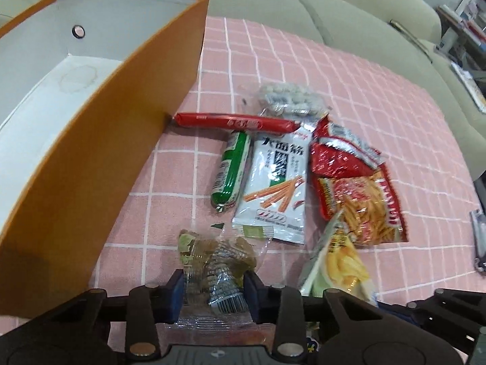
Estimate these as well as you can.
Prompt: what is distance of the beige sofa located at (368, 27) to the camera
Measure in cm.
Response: 53.7 cm

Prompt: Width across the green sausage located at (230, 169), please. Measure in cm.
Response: 2.1 cm

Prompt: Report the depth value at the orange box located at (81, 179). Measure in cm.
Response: 12.0 cm

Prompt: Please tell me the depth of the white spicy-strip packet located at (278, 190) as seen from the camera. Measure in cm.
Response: 21.8 cm

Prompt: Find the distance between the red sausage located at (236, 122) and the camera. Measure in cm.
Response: 21.8 cm

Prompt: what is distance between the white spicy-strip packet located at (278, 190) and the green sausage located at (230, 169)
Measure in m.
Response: 0.048 m

